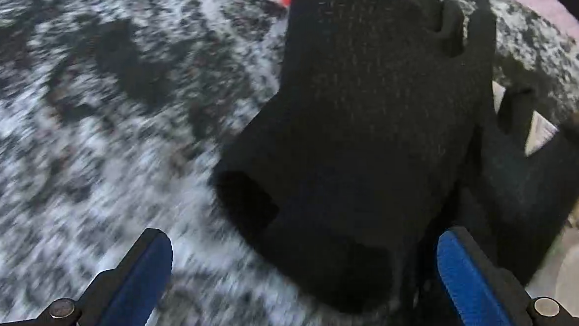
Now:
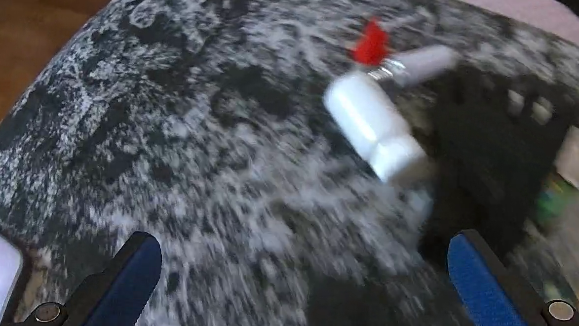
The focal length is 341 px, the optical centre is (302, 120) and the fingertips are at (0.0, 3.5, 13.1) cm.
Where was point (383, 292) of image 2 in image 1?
out of view
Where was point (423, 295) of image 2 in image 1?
out of view
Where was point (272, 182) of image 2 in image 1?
[123, 222]
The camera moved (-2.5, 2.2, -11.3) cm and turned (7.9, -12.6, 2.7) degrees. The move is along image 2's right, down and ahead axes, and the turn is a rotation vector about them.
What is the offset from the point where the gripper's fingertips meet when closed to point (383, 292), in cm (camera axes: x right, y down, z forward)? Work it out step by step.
Same point in image 1: out of view, so can't triangulate
Depth by eye: about 20.8 cm
Right of the camera: about 5.6 cm
Down from the camera: about 11.7 cm
From the fingertips = (right, down, depth) - fingertips = (5.6, 11.7, 20.8) - (0.0, 3.5, 13.1) = (5.6, 8.2, 7.7) cm
Between the fingers? no
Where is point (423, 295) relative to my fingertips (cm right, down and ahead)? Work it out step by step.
Same point in image 1: out of view, so can't triangulate
Depth by eye: about 20.8 cm
Right of the camera: about 8.6 cm
Down from the camera: about 12.3 cm
From the fingertips = (right, down, depth) - fingertips = (8.6, 12.3, 20.8) - (0.0, 3.5, 13.1) = (8.6, 8.8, 7.7) cm
Between the fingers? no
